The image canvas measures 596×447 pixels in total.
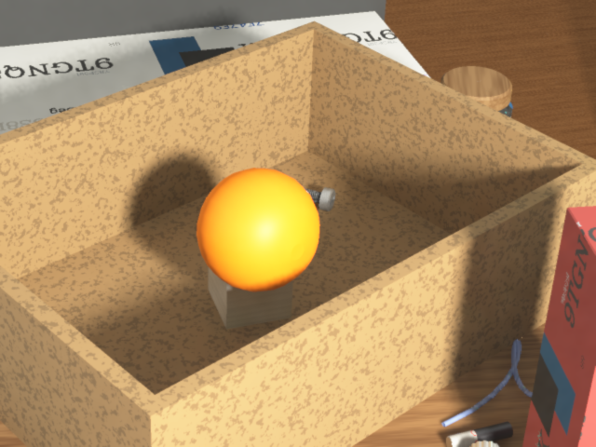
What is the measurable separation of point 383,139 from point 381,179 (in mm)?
38

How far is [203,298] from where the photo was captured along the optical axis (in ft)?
3.11

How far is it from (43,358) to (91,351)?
1.95 inches

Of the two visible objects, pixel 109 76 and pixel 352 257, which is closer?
pixel 352 257

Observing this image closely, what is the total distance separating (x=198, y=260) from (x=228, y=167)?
11.2 cm

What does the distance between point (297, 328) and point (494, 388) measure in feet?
0.68

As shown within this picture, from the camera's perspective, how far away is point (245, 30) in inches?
52.64

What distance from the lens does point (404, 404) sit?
852 millimetres

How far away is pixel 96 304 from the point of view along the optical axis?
93.7 centimetres

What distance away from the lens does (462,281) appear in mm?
833

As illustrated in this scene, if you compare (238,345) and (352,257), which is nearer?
(238,345)

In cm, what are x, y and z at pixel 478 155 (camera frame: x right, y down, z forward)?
(13.7, -5.1, 97.5)

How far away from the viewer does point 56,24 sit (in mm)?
1288

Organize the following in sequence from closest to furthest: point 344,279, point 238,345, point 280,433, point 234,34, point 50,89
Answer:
point 280,433 < point 238,345 < point 344,279 < point 50,89 < point 234,34

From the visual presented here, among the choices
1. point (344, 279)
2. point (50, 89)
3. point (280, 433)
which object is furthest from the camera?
point (50, 89)

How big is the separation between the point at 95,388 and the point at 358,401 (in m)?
0.18

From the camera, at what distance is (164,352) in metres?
0.89

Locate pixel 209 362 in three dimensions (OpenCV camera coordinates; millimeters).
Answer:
(-61, 96, 887)

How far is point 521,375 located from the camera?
89.3 cm

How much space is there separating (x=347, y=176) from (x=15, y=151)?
1.017 ft

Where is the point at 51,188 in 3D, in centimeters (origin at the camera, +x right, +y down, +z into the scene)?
(-18.1, -2.6, 94.3)

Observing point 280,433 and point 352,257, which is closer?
point 280,433

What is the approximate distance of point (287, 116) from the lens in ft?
3.58
